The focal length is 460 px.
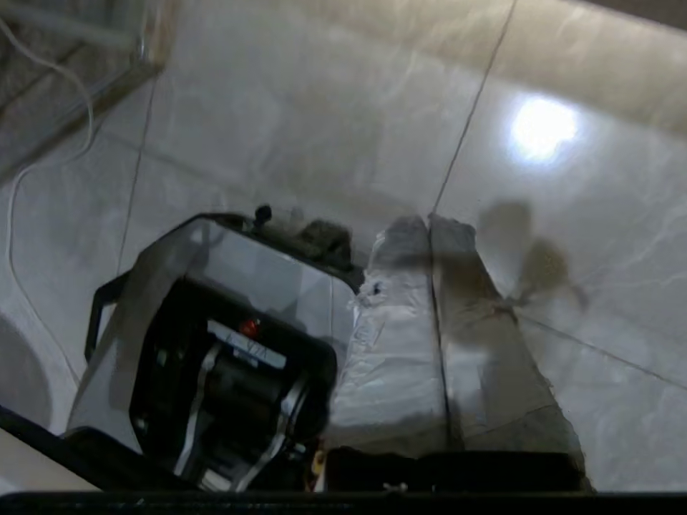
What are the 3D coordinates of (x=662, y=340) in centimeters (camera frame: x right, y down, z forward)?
(48.2, 12.6, 64.5)

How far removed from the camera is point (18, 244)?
1.101 m

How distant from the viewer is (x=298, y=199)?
2.732ft

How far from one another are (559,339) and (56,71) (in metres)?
1.046

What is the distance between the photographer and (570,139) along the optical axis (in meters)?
0.649

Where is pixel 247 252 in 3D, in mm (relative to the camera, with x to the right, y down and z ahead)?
(-122, -6, 604)

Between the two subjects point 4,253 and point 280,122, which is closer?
point 280,122

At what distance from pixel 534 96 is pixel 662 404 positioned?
1.689 ft

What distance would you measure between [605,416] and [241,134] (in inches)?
31.05

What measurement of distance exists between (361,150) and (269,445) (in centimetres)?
47.7

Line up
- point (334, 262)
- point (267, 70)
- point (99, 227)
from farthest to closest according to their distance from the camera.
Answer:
point (99, 227)
point (267, 70)
point (334, 262)

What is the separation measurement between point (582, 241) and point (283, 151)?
0.522m

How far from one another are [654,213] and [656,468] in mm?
412

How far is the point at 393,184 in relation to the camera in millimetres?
763

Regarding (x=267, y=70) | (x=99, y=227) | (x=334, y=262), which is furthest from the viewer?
(x=99, y=227)

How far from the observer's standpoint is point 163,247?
2.185ft

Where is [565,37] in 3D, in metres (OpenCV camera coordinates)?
(0.320, -0.318, 0.629)

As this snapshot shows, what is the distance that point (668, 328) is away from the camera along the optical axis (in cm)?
63.9

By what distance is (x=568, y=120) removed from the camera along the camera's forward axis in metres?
0.647

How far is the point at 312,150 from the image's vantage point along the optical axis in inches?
31.75

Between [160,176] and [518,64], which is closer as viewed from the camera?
[518,64]

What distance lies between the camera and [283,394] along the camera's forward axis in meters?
0.614

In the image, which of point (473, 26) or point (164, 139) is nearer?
point (473, 26)
